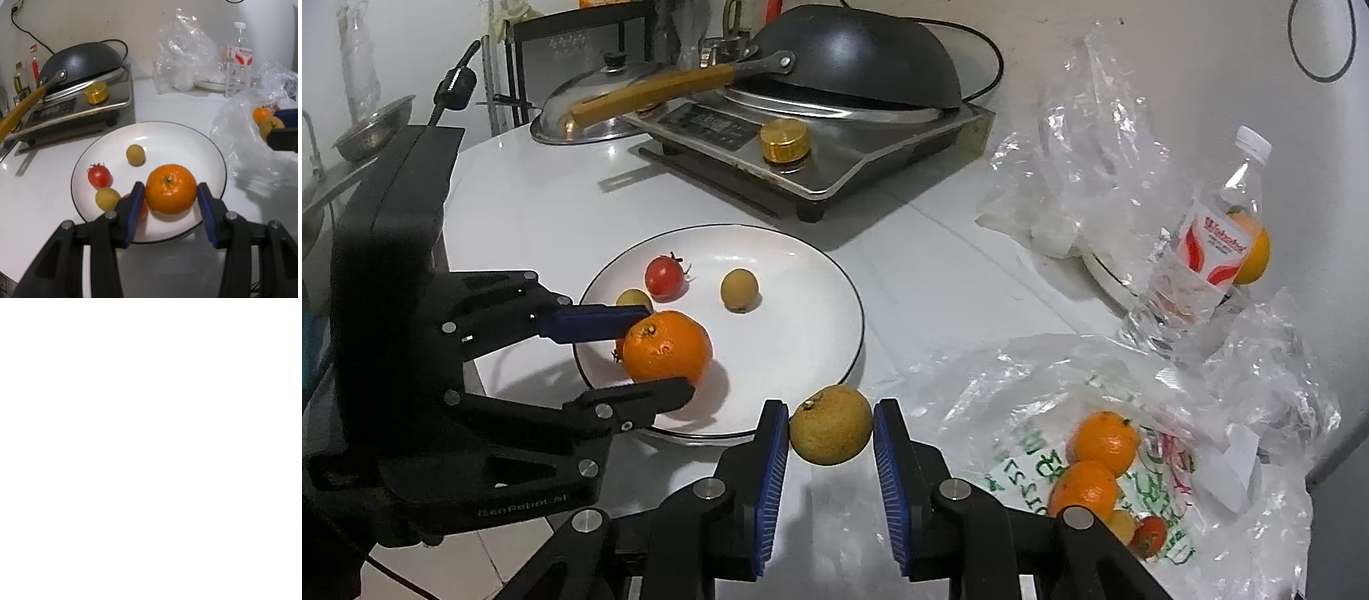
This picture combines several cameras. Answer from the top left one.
Measured across, the orange tangerine near <170, 189> comes to 4.0 centimeters.
Relative to the camera, the red tomato near <99, 177> sits at a depth of 15.4 centimeters.
